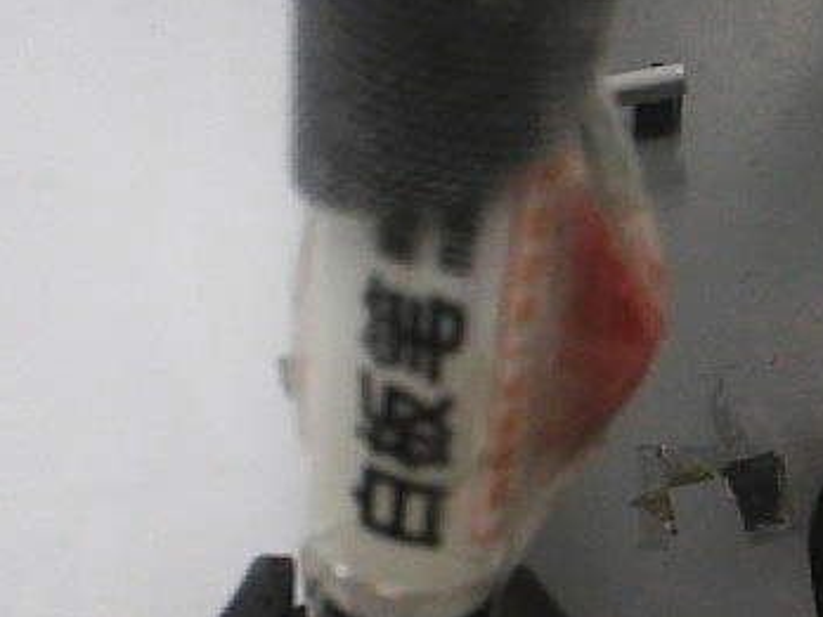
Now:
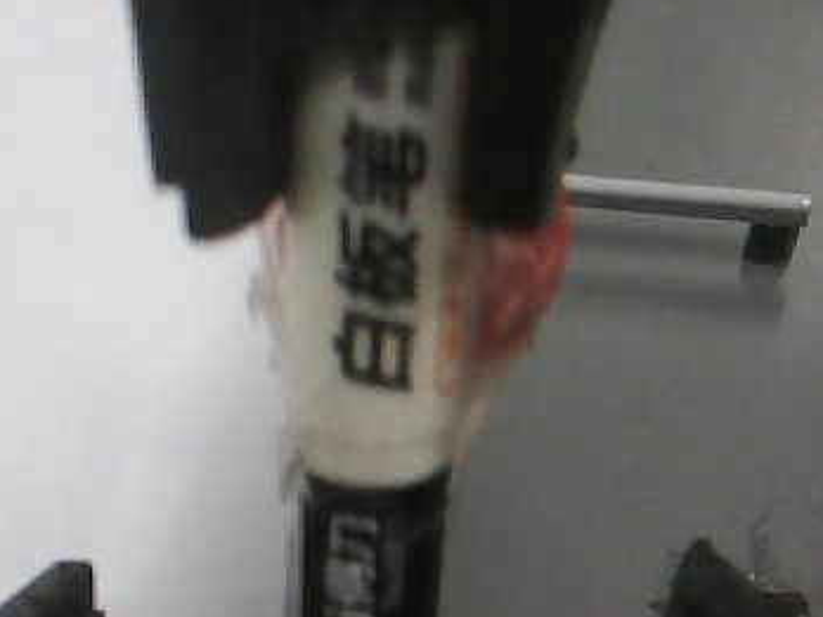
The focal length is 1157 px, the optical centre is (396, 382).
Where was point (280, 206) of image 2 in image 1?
moved
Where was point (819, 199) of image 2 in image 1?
[693, 59]
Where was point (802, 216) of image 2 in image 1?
[681, 84]
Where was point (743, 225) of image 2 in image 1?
[628, 109]
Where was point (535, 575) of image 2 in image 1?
hidden
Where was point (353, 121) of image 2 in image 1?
moved
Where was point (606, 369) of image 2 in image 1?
hidden
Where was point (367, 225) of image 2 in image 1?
moved
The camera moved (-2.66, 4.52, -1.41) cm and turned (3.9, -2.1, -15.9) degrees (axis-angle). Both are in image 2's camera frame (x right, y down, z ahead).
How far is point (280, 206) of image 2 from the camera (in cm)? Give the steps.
In image 1: it moved, so can't triangulate
Estimated depth ≈ 8.8 cm
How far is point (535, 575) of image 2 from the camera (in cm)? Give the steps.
In image 1: hidden, so can't triangulate
Estimated depth ≈ 117.1 cm
